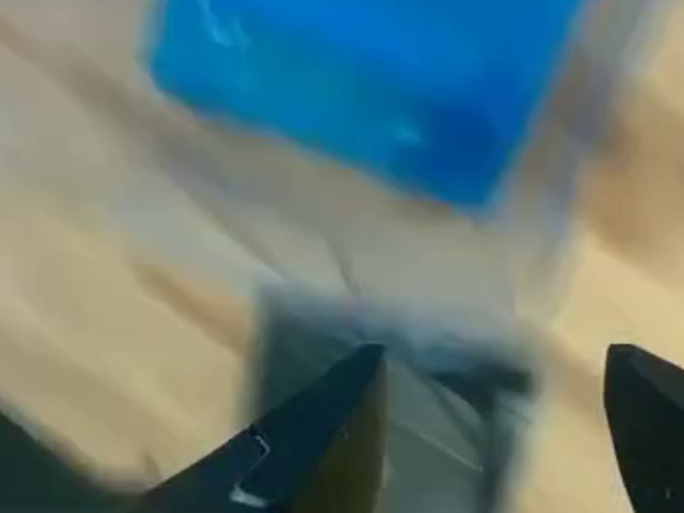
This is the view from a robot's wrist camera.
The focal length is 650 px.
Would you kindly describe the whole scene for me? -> This is a blurry close-up looking down at a light brown, streaky surface. A bright blue, shiny-looking item is at the top, and a greyish, dark-edged item is at the lower middle. Dark, pointed gripper jaws reach in from the bottom and the right.
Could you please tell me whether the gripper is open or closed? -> The gripper is open, with a clear gap between its two jaws.
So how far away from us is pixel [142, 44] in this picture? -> 282 millimetres
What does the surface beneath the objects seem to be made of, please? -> It seems to be made of wood, with a light tan colour and darker brown streaks.
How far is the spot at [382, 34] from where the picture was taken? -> 216 millimetres
